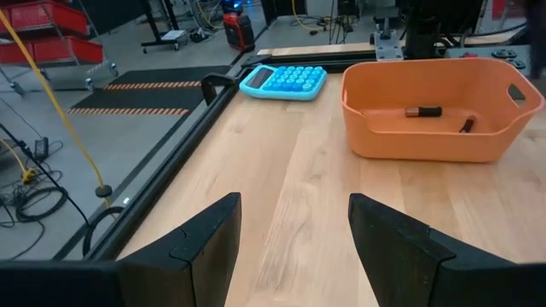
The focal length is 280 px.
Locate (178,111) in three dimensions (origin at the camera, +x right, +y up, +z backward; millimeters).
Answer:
(-825, 386, -2361)

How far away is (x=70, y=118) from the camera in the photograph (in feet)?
8.498

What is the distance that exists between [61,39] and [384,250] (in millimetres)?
3754

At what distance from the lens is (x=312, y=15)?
370.6cm

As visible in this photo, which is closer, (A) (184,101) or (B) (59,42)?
(A) (184,101)

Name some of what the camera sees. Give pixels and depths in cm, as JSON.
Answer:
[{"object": "orange tray", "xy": [426, 119], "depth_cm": 40.7}]

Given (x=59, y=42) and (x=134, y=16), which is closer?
(x=59, y=42)

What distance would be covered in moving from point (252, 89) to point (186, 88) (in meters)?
2.386

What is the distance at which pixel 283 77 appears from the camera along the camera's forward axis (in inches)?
21.33

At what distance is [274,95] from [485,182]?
0.349 m

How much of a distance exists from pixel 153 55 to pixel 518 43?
4009mm

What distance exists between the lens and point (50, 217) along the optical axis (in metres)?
1.625

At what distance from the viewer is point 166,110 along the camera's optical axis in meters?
2.409

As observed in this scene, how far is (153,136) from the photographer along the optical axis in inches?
82.69

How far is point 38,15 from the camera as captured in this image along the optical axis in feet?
8.865

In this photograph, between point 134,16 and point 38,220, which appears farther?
point 134,16

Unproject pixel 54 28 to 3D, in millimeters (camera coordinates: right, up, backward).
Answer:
(-2227, 1288, -2755)

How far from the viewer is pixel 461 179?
12.42 inches
